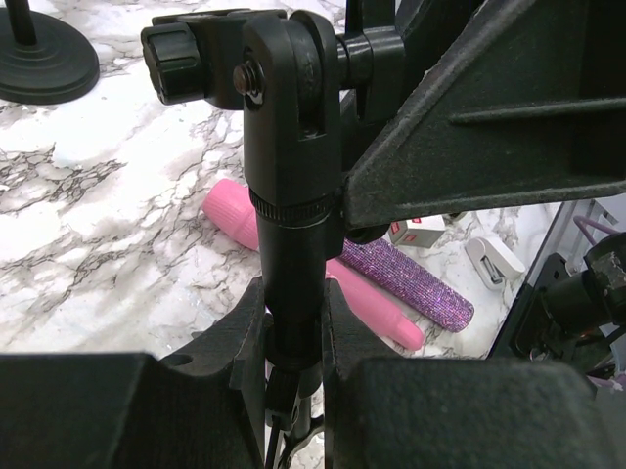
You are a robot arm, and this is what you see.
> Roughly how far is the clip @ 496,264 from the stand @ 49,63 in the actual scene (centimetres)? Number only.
50.0
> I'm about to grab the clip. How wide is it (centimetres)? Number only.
6.0
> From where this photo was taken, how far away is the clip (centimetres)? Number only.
44.4
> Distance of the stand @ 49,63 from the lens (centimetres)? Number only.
34.5
